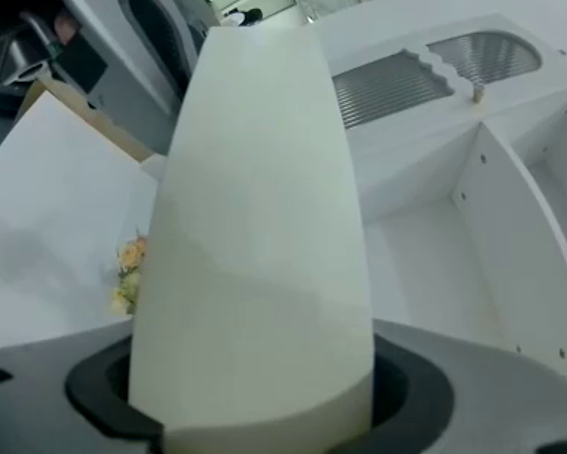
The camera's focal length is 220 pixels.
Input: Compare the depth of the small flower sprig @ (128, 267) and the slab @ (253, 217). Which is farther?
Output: small flower sprig
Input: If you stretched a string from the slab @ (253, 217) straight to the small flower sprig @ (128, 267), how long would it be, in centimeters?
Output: 37.9
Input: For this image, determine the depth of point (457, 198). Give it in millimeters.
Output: 444
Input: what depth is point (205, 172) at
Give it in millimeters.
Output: 71
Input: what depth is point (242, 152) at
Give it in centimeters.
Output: 7.4
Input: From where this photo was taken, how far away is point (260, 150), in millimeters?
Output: 75
